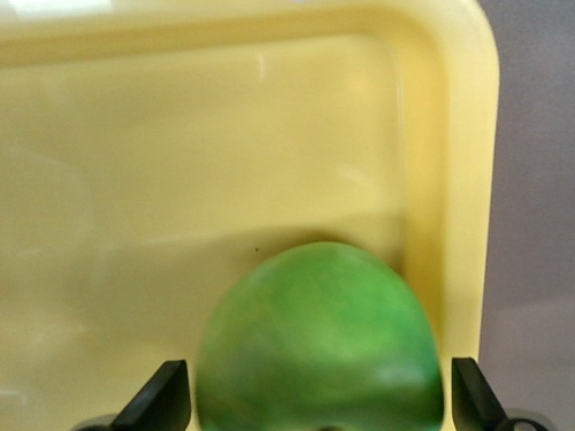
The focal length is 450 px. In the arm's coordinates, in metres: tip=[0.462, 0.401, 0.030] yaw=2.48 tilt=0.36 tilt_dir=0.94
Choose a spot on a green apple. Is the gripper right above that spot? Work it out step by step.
Green apple: at (317, 370)
Going straight down, the gripper lands at: (320, 367)
Offset right in the picture ≈ 0.002 m
Offset up in the picture ≈ 0.032 m
Picture right, in the arm's axes = (cos(yaw), sin(yaw)) = (cos(2.48), sin(2.48)) = (-0.789, 0.614)
Picture up, in the arm's axes = (-sin(yaw), cos(yaw)) = (-0.614, -0.789)
Move = offset right × picture right + offset up × picture up = 0.002 × (-0.789, 0.614) + 0.032 × (-0.614, -0.789) = (-0.021, -0.024) m
Goal = tip + move = (0.462, 0.401) + (-0.021, -0.024) = (0.441, 0.377) m
Distance to move = √((-0.021)² + (-0.024)²) = 0.032 m
Lined up (within 0.02 m)? 0.032 ≥ 0.02, so no
